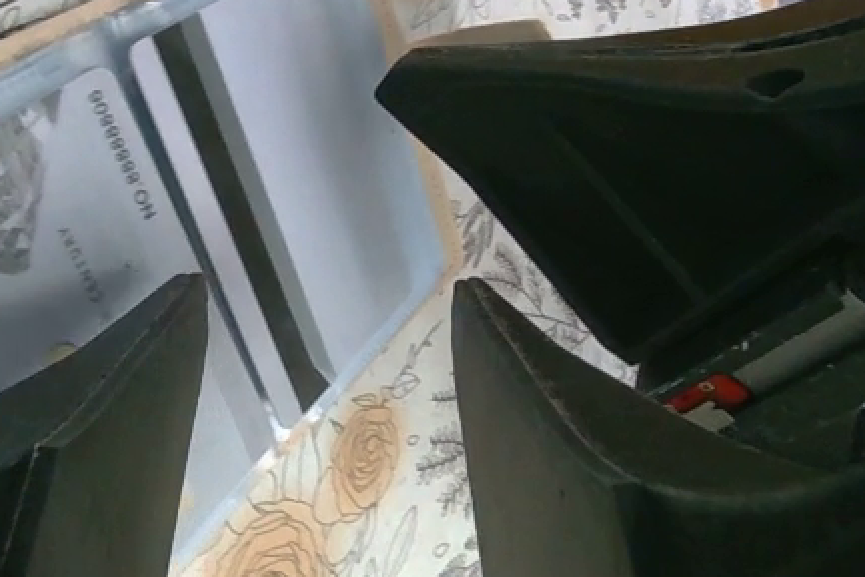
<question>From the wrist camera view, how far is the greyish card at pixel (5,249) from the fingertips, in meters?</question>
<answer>0.054</answer>
